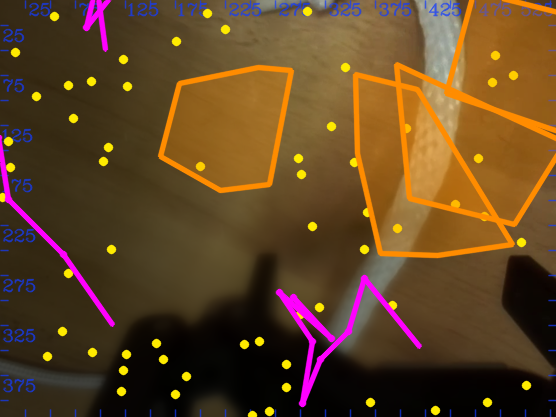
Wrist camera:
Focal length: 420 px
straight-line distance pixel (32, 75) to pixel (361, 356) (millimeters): 184
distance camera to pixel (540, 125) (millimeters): 156
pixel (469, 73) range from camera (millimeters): 154
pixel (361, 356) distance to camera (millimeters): 195
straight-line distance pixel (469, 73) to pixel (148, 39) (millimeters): 122
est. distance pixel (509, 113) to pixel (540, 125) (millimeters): 13
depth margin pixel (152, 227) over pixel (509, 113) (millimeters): 35
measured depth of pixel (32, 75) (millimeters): 179
